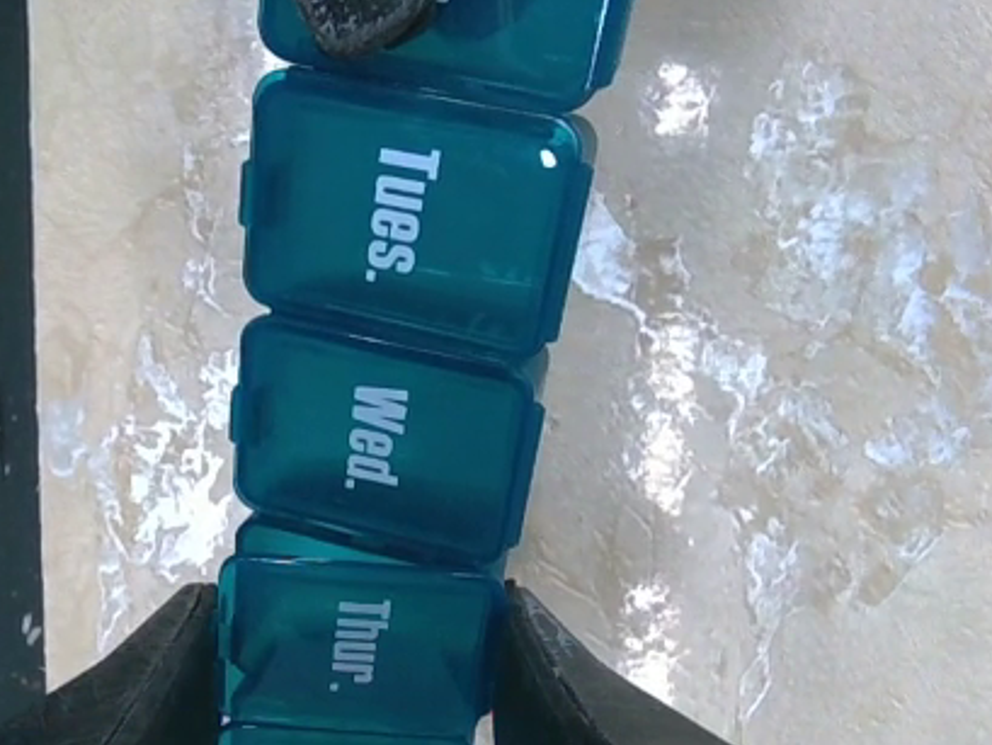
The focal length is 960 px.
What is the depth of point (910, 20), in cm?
20.4
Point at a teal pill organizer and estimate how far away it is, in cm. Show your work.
Location: (406, 212)
Edges: (244, 185), (576, 245)
Apparent span = sqrt((576 - 244)^2 + (245 - 185)^2) = 337 px
Real span: about 3.9 cm
Depth = focal length * real span / apparent span = 960 * 3.9 / 337 = 11.1 cm
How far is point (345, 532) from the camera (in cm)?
12.4
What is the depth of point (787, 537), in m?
0.221
